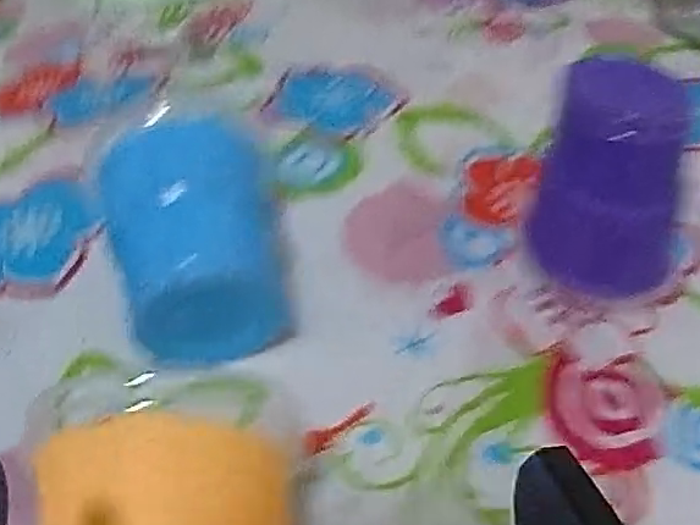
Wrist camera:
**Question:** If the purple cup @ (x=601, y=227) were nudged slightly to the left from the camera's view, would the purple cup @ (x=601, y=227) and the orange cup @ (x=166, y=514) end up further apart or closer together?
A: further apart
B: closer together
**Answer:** B

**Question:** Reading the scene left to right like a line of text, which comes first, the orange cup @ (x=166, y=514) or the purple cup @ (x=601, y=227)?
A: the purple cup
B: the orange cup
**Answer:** B

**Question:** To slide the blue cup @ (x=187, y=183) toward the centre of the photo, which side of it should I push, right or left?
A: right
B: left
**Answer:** B

